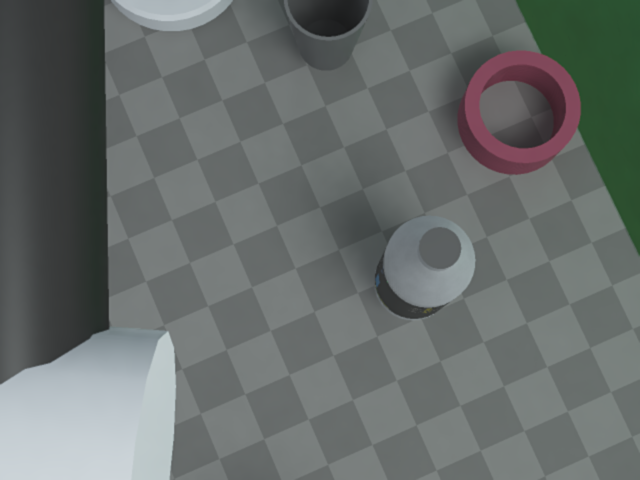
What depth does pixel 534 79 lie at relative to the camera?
3.200 ft

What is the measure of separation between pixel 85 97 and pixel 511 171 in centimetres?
63.9

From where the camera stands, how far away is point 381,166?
3.214 feet

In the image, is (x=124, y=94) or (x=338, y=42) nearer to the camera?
(x=338, y=42)

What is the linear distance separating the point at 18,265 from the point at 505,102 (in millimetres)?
696

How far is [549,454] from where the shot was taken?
3.089 ft

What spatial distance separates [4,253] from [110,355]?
51 mm

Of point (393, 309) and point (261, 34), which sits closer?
point (393, 309)

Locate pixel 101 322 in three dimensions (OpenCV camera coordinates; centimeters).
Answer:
(-8.0, 3.0, 39.4)

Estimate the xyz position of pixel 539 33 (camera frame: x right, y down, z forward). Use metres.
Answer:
(0.311, -0.293, 1.524)

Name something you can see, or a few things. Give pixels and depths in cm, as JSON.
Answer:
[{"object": "cup", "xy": [327, 25], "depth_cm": 99.6}]

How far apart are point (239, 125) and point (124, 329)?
59.7 centimetres

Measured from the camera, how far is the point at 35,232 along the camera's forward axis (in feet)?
1.202

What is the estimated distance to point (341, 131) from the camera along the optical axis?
984 mm

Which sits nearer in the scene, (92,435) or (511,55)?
(92,435)

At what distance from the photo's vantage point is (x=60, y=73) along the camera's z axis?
373 mm

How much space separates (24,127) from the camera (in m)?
0.365

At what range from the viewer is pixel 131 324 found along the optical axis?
0.955 m
